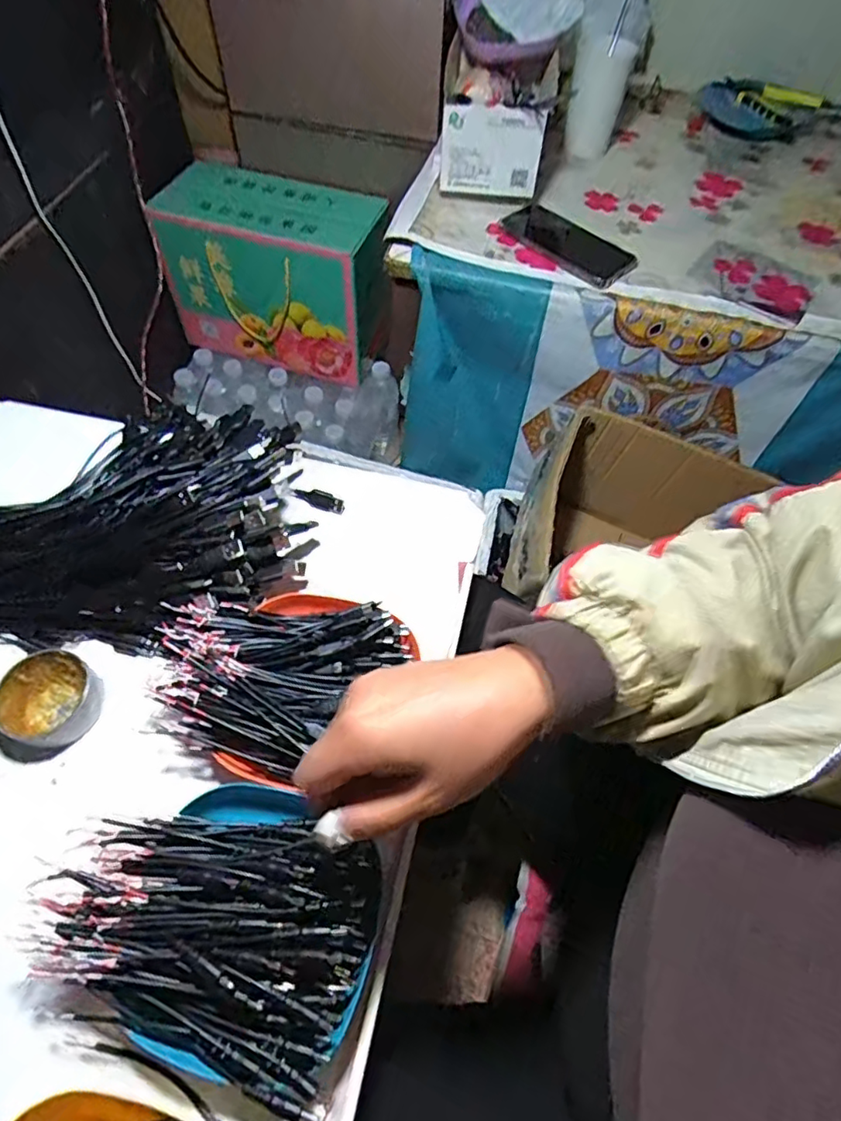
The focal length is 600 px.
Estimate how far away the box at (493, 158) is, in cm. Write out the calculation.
Endpoints: (440, 152), (541, 152)
Actual size ≈ 12.1 cm
Size in the image = 541 - 440 = 101 px
Distance from the camera = focal length × actual size / size in the image = 600 × 12.1 / 101 = 71.9 cm
